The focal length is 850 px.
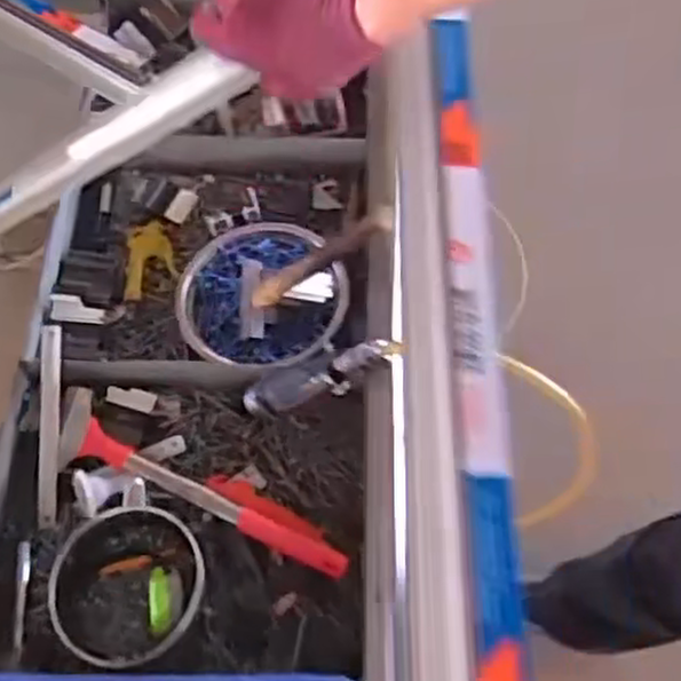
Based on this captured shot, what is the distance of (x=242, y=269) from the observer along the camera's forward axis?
1057 mm

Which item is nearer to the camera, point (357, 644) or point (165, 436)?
point (357, 644)

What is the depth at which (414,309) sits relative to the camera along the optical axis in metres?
0.672

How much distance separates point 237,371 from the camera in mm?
991

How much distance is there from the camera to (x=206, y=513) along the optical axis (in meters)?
0.922

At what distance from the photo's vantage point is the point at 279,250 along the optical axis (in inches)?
42.31

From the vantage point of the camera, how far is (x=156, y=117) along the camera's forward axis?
0.656 meters

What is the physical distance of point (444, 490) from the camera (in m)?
0.654

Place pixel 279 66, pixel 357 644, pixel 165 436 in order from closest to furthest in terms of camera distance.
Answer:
1. pixel 279 66
2. pixel 357 644
3. pixel 165 436

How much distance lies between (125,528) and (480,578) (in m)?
0.545

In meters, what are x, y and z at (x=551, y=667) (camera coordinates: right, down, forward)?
(0.327, 0.502, 1.350)

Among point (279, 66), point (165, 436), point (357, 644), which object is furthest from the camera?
point (165, 436)

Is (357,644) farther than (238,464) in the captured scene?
No

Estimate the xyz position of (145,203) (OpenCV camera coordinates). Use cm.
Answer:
(-26.5, -19.0, 115.6)

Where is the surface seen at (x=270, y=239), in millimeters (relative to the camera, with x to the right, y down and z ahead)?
(-88, -130, 1078)

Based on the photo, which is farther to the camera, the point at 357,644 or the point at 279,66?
the point at 357,644

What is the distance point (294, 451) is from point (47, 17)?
68.5 cm

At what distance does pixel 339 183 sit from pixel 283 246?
0.165m

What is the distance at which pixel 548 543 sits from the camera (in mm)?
1393

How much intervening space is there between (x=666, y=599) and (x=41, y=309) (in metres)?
0.767

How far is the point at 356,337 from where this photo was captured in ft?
3.502

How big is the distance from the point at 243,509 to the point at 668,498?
2.518ft

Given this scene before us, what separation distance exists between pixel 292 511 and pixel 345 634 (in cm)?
14.5
